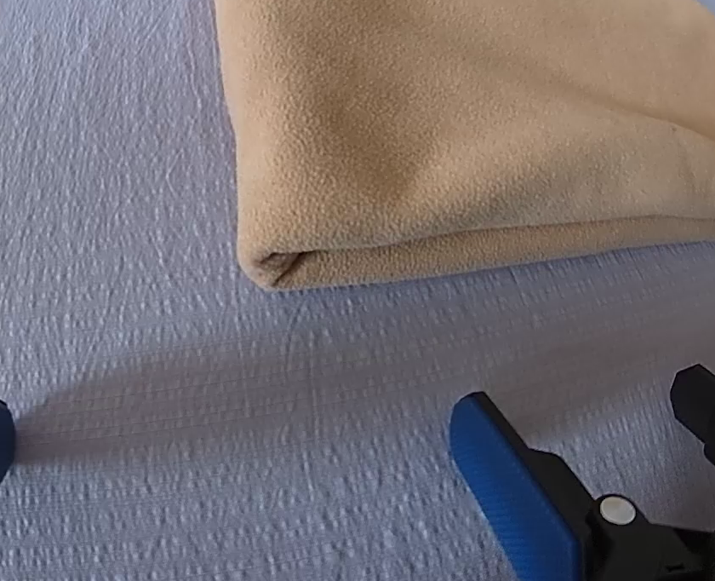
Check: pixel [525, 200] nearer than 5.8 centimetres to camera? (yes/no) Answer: No
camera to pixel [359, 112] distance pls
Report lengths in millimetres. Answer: 122 millimetres
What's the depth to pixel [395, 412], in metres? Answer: 0.123 metres
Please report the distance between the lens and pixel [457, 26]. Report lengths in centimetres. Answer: 13.9 centimetres
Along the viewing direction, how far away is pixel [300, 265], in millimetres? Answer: 124 millimetres
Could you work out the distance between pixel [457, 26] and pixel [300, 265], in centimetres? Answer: 8.5 centimetres
